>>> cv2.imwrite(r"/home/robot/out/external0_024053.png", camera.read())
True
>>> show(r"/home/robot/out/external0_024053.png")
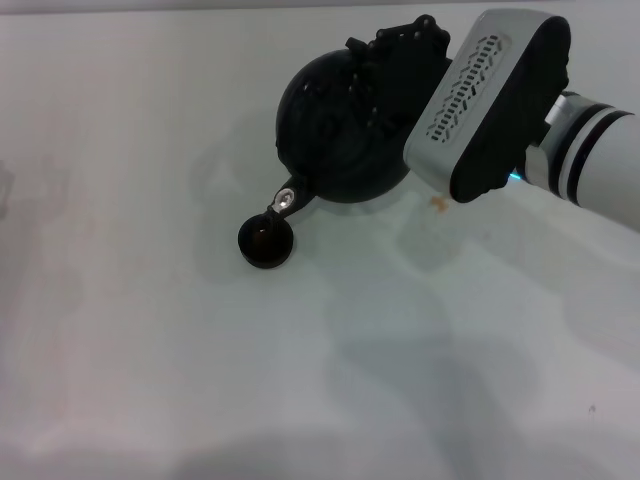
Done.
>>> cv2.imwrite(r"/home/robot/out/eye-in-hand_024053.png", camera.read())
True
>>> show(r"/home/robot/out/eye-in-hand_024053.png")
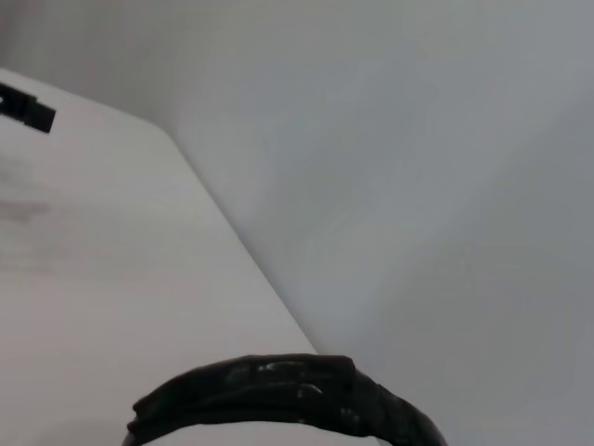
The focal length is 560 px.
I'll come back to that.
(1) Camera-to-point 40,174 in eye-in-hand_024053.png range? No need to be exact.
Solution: 48 centimetres.
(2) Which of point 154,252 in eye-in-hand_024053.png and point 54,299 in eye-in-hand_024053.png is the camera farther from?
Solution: Point 154,252 in eye-in-hand_024053.png.
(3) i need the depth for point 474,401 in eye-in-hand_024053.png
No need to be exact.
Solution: 42 centimetres.
